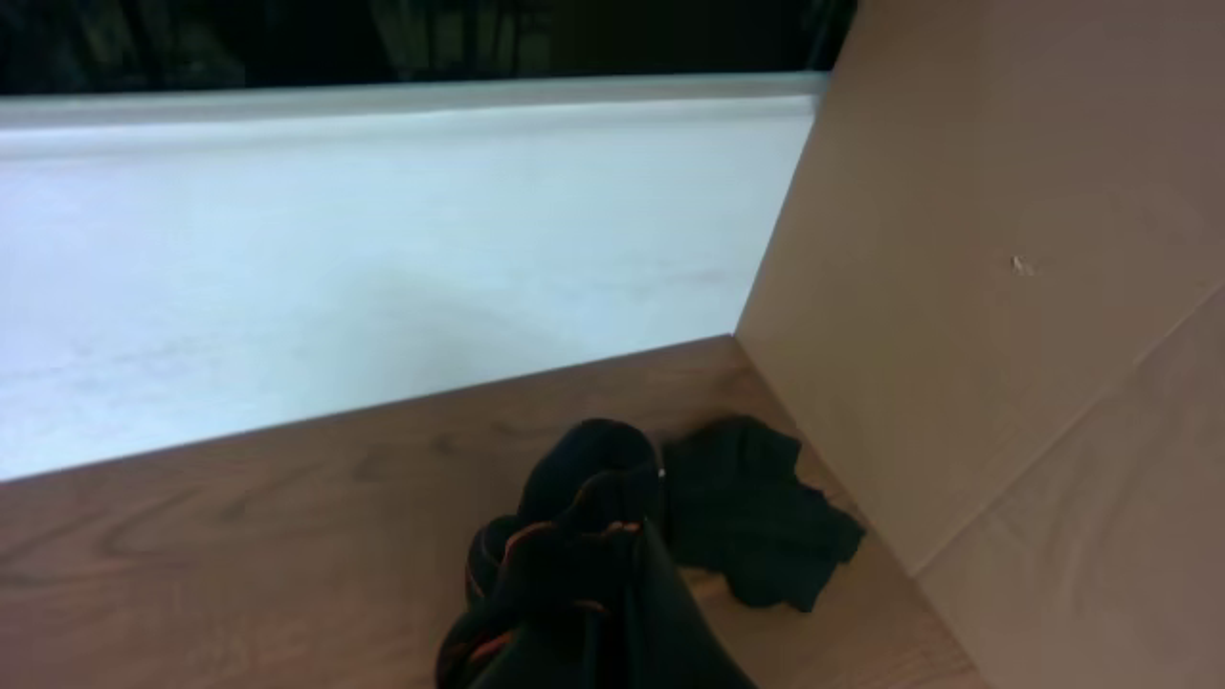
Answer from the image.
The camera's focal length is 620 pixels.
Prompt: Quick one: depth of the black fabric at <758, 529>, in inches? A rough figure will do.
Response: That's 26 inches.

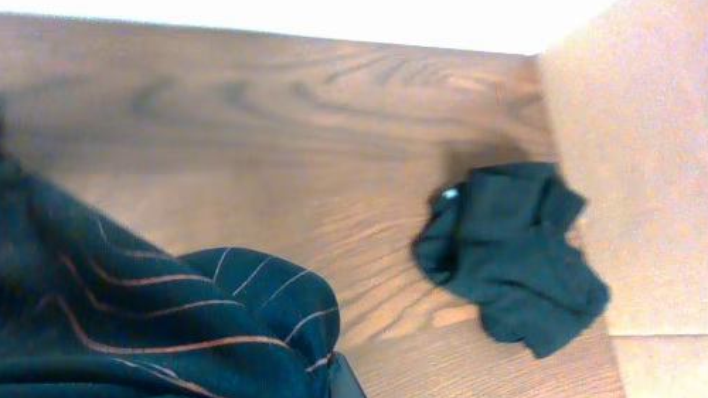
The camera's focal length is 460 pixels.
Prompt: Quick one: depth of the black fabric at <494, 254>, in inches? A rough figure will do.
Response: That's 19 inches.

